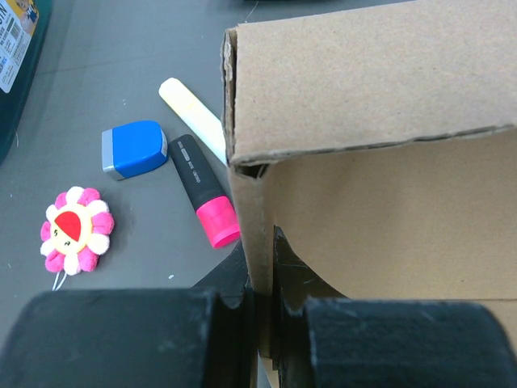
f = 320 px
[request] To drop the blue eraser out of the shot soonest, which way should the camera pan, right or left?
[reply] right
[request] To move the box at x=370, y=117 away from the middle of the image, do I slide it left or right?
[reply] right
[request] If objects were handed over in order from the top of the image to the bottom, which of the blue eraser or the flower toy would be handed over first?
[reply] the blue eraser
